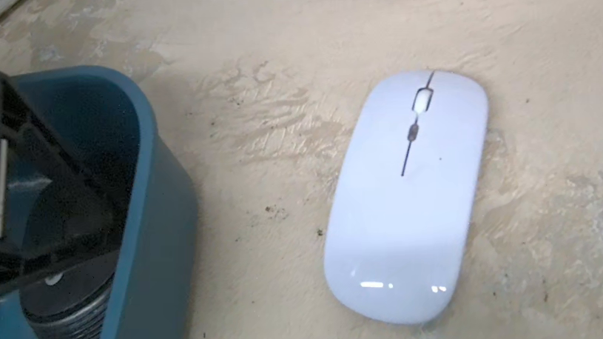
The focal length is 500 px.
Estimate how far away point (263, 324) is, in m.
0.220
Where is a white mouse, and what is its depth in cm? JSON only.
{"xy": [399, 219], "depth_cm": 20.0}
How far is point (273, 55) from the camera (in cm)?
28.9
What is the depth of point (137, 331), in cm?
17.4
